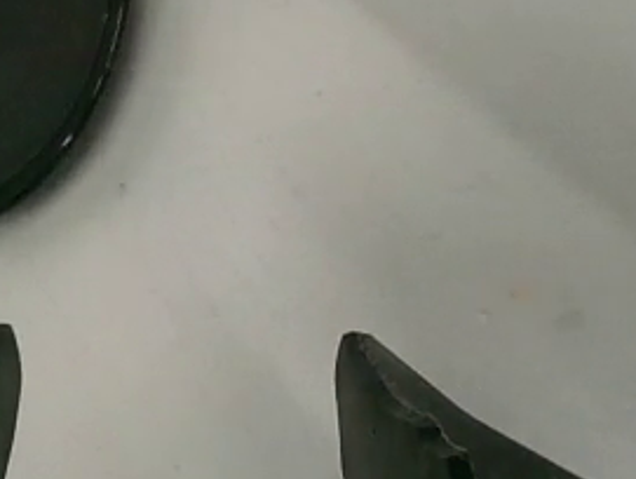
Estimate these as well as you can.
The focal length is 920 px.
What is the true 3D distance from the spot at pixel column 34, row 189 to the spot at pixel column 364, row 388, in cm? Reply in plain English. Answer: Close to 19.4 centimeters.
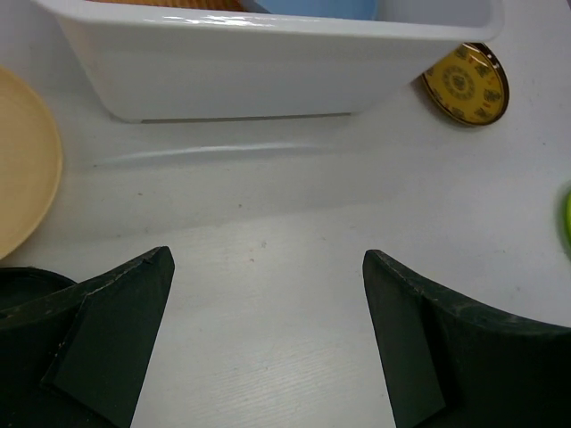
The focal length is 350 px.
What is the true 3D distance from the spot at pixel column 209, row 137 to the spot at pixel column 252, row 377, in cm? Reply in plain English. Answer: Close to 23.4 centimeters.
